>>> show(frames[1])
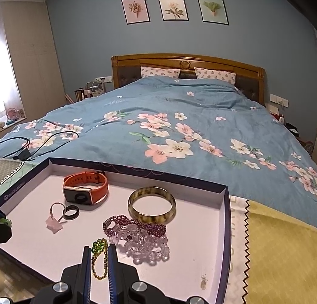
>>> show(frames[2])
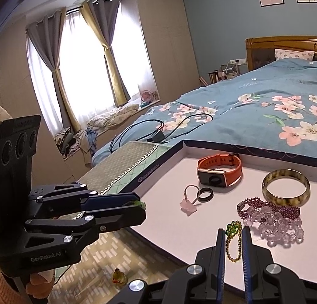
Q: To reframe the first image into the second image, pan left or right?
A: left
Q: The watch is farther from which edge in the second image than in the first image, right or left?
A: left
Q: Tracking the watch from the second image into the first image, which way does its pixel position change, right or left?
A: left
